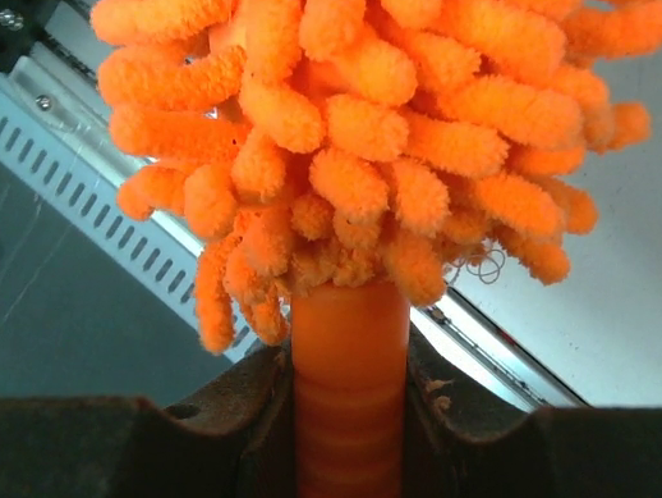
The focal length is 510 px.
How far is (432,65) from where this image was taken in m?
0.080

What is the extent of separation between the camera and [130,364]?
0.354 m

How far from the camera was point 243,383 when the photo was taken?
0.095m

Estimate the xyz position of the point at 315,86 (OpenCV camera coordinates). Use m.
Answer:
(-0.003, -0.027, 0.084)

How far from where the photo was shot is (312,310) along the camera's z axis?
0.102 m

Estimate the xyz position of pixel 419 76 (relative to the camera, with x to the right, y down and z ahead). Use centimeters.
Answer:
(1.4, -2.8, 8.1)

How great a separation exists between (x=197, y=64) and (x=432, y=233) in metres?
0.049

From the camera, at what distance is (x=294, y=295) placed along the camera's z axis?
0.337ft

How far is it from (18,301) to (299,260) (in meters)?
0.343

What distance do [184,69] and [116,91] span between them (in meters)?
0.012

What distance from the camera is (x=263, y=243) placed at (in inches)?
3.47

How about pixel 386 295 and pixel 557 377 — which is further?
pixel 557 377

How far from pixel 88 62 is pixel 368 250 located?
30.4 cm

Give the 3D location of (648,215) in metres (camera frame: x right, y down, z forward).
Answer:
(0.178, -0.019, 0.274)

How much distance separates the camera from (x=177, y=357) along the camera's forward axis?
1.136ft

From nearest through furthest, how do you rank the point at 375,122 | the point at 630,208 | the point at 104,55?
the point at 375,122
the point at 630,208
the point at 104,55

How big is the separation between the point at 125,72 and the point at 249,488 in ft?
0.224

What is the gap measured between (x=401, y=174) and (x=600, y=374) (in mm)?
272

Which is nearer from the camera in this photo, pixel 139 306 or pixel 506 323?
pixel 506 323

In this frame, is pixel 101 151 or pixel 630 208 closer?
pixel 630 208

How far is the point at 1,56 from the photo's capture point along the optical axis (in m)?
0.327

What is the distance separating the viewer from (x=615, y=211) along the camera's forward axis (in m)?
0.277

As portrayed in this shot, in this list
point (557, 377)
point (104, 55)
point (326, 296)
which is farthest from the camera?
point (104, 55)
